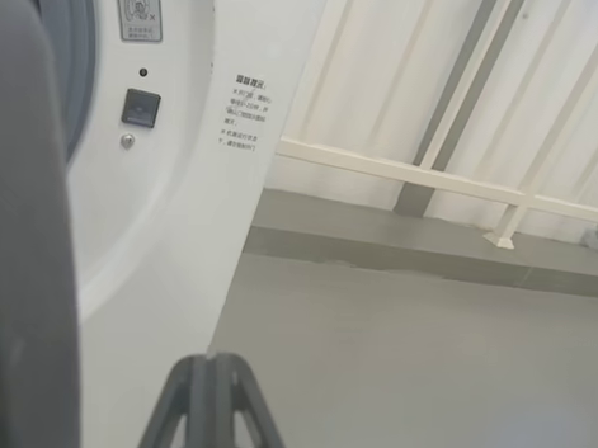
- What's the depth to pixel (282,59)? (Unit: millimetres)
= 388
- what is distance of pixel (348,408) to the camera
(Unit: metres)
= 0.976
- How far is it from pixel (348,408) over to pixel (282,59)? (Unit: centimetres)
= 71.1
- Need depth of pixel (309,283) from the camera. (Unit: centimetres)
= 133.6
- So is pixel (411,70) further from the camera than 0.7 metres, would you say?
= Yes.
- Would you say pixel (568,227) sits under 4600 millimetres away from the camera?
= Yes.
